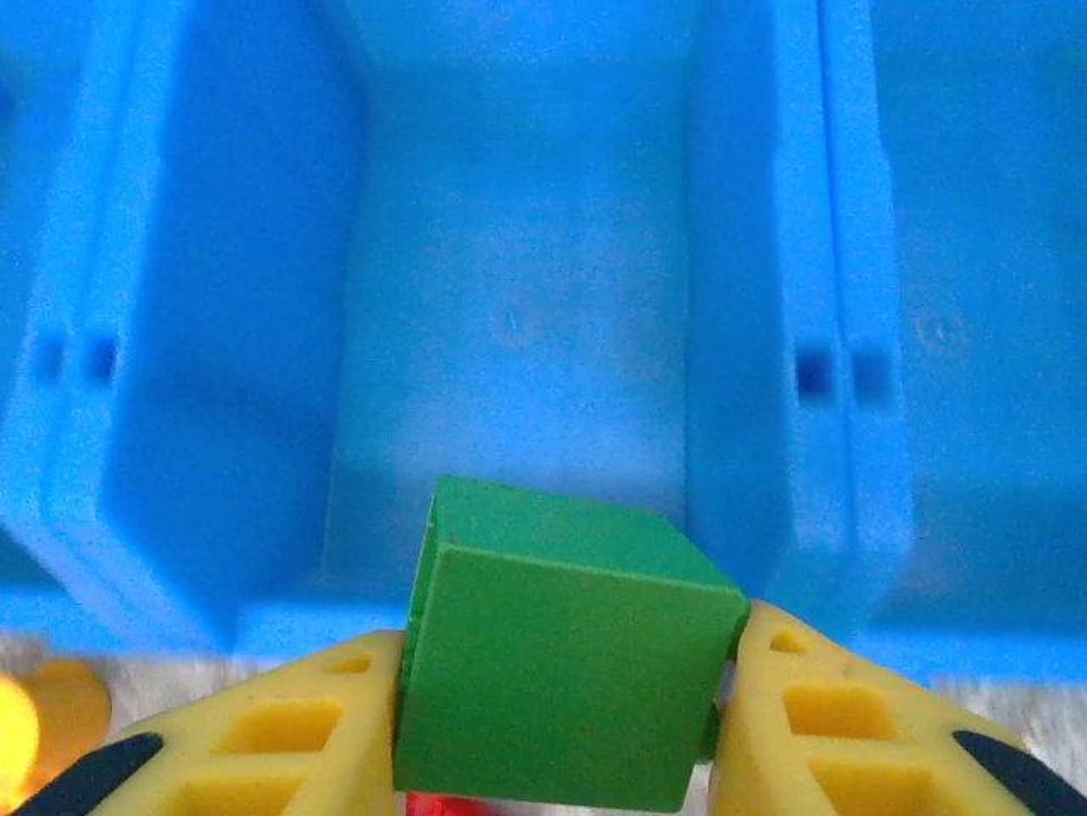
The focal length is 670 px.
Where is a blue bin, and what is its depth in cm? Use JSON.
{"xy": [488, 238], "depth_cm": 25.2}
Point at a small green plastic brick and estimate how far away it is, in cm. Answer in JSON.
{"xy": [571, 638], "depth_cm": 7.8}
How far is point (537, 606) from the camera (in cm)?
7.7
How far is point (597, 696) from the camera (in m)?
0.079
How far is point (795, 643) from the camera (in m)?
0.083
